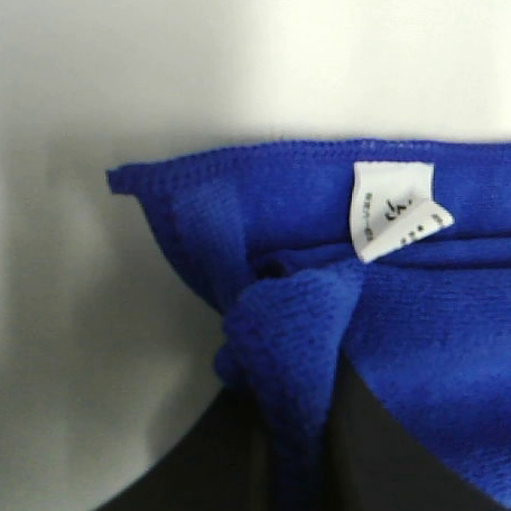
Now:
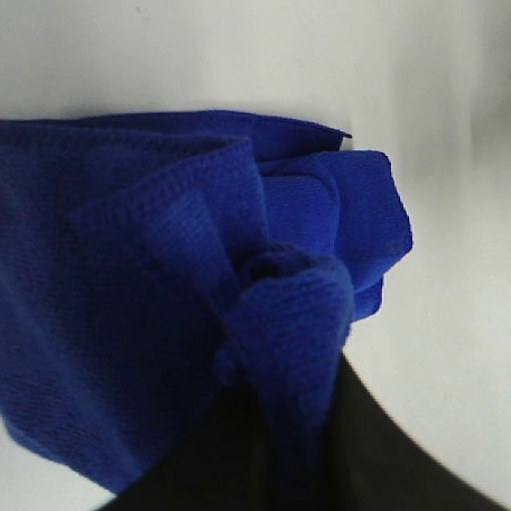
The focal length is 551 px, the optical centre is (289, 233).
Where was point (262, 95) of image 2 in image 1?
out of view
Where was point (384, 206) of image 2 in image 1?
out of view
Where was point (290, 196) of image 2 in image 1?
out of view
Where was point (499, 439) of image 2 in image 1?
out of view
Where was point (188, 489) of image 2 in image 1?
on the gripper
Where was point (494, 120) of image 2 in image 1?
out of view
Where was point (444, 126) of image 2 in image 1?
out of view
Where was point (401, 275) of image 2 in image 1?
out of view
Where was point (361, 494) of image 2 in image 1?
on the gripper
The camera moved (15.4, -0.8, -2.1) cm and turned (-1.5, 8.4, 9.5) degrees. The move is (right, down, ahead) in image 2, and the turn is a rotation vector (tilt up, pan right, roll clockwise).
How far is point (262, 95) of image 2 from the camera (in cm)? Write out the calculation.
Same point in image 1: out of view, so can't triangulate
Estimated depth: about 26.4 cm
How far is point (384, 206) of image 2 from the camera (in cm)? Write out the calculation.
Same point in image 1: out of view, so can't triangulate
Estimated depth: about 25.0 cm
